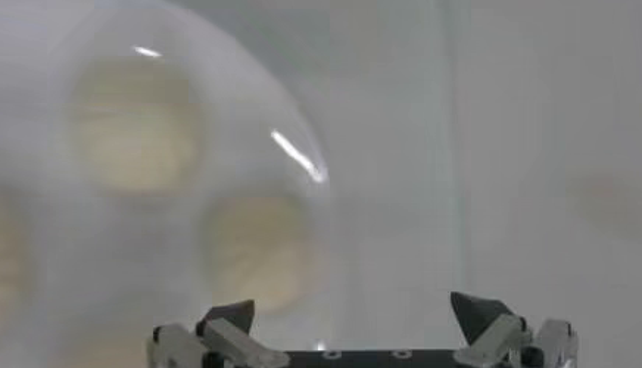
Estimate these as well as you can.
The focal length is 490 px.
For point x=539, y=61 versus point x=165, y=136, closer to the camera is point x=165, y=136.
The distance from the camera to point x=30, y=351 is 26 centimetres.
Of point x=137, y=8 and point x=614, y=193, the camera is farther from point x=614, y=193.
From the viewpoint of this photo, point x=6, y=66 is 27 centimetres away.
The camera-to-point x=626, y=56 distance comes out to 40 centimetres.
